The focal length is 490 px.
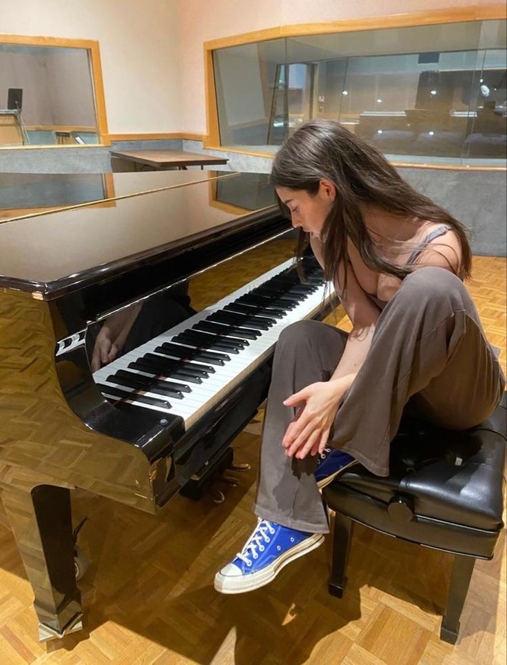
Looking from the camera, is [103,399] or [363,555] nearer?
[103,399]

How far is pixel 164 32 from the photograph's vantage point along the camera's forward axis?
19.7 feet

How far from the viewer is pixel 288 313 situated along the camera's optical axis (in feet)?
4.58

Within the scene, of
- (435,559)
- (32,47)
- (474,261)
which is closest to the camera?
(435,559)

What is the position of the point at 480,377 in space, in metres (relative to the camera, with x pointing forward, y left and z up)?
(0.98, -0.46, -0.09)

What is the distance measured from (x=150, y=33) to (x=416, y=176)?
148 inches

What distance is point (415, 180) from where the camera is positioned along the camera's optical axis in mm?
4496

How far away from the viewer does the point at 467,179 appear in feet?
14.0

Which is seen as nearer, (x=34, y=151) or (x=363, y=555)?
(x=363, y=555)

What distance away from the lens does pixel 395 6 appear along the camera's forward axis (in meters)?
4.22

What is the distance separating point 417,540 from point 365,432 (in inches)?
10.7

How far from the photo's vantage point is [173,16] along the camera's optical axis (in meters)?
6.00

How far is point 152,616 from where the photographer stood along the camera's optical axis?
127 cm

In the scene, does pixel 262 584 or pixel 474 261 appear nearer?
pixel 262 584

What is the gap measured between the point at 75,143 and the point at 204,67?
1.84m

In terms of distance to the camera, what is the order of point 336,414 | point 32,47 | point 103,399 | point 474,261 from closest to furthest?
1. point 103,399
2. point 336,414
3. point 474,261
4. point 32,47

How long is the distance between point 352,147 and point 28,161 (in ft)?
17.4

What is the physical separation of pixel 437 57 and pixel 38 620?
505 centimetres

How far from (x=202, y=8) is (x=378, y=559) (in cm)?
627

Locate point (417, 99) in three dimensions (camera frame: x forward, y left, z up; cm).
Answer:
(480, -161, 229)

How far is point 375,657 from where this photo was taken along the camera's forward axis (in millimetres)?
1166

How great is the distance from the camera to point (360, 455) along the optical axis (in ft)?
3.37

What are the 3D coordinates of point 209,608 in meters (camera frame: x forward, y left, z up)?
(1.29, 0.12, -0.73)
